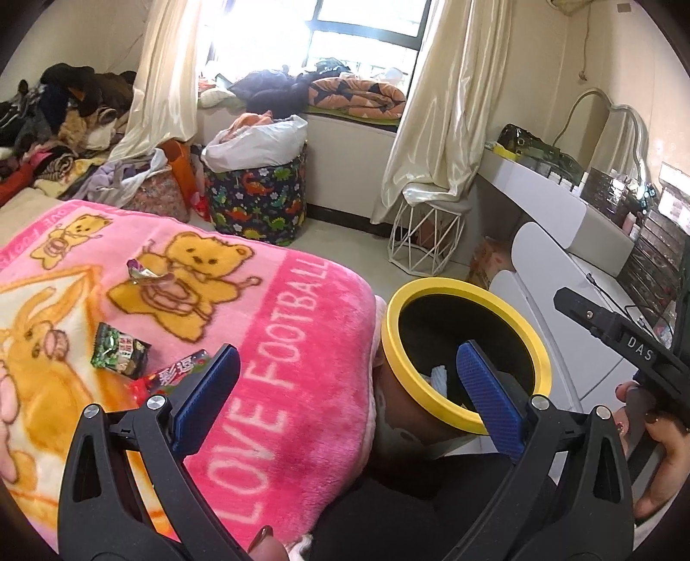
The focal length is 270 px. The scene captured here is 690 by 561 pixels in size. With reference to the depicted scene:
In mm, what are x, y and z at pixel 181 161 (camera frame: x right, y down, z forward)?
(-971, -671, 1262)

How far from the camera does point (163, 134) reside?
1152 mm

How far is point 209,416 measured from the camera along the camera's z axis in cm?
7.6

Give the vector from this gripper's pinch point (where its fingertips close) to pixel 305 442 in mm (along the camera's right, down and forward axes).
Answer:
(-35, 119, 75)

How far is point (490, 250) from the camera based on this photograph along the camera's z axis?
115.0cm

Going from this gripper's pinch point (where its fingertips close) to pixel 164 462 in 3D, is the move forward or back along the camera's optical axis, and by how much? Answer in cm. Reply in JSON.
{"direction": "back", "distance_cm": 9.0}

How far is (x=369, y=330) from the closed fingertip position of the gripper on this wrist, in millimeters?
255

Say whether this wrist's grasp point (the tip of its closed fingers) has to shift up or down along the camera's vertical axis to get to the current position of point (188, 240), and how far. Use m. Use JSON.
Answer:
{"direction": "up", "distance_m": 0.091}

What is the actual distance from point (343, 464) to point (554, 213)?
793 mm

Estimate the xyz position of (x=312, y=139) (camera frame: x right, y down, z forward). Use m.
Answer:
(-0.183, -0.762, 1.356)

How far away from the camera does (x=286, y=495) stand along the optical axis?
0.516 ft

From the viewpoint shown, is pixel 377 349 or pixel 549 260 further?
pixel 549 260

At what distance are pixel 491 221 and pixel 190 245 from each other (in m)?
1.53

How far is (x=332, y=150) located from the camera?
138.1 centimetres

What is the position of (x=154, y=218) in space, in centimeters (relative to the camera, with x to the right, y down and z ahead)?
(-37.7, -11.0, 41.8)

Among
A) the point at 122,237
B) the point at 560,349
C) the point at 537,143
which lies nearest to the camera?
the point at 122,237

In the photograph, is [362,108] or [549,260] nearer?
[549,260]

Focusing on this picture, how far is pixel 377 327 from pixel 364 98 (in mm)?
1293

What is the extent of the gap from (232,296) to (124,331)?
0.512 feet

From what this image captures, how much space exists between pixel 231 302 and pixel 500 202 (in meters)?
1.51

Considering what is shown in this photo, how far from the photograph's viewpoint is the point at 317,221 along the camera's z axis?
5.327ft

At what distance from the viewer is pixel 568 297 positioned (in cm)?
14.2

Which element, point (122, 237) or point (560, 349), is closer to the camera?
point (122, 237)

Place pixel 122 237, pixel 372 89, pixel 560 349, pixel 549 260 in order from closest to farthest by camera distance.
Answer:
pixel 122 237, pixel 560 349, pixel 549 260, pixel 372 89

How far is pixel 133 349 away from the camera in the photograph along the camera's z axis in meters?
0.20

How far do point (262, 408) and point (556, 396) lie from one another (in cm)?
62.0

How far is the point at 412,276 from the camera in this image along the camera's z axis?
136.4cm
